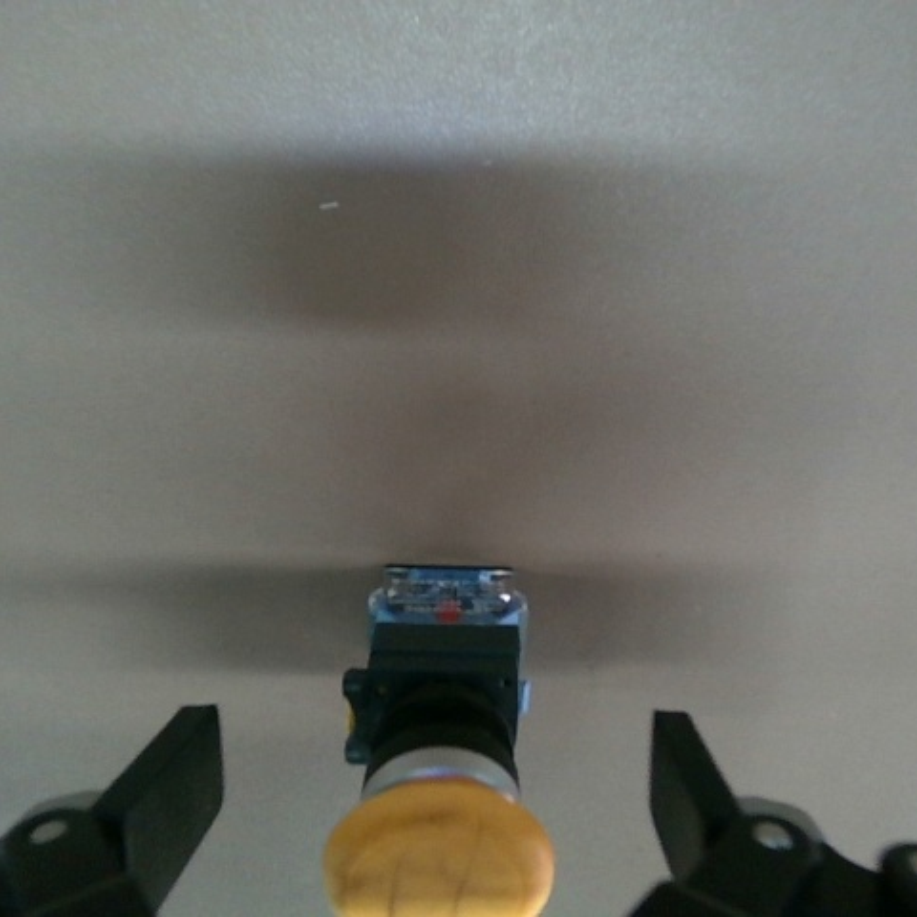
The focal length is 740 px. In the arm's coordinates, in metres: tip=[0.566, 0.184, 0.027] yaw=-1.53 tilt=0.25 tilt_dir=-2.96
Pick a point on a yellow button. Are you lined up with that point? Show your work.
Yellow button: pixel (436, 864)
Going straight down, the gripper lands at: (444, 643)
Gap right in the picture ≈ 0.001 m
Gap up in the picture ≈ 0.014 m (as if seen from straight overhead; perspective puts the point's pixel below the landing spot)
Picture right, in the arm's axes = (cos(yaw), sin(yaw)) = (cos(-1.53), sin(-1.53)) = (0.041, -0.999)
Picture up, in the arm's axes = (-sin(yaw), cos(yaw)) = (0.999, 0.041)
Move = gap right * picture right + gap up * picture up = 0.001 * (0.041, -0.999) + 0.014 * (0.999, 0.041) = (0.014, 0.000) m
Target = tip + move = (0.566, 0.184) + (0.014, 0.000) = (0.580, 0.184) m
Length of the move = sqrt(0.014^2 + 0.000^2) = 0.014 m
Lined up (within 0.02 m)? 0.014 < 0.02, so yes
